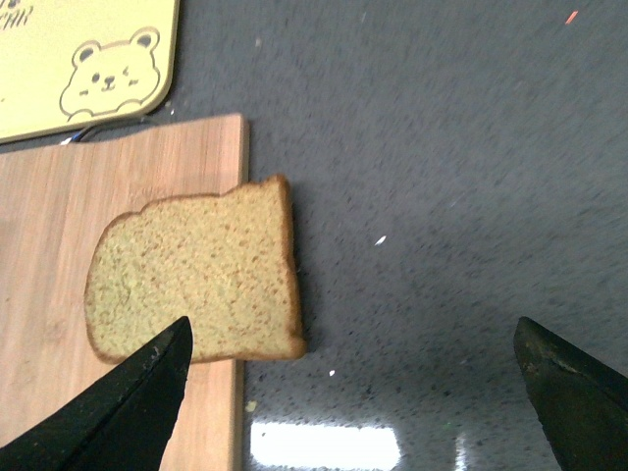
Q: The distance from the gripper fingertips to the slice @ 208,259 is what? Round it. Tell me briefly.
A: roughly 0.17 metres
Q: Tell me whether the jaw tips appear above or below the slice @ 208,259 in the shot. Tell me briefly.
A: In the shot, the jaw tips are below the slice @ 208,259.
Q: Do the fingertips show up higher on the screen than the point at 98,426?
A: Yes.
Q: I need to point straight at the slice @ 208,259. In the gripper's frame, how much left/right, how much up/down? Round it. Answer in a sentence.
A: Move 0.08 metres to the left and 0.07 metres down.
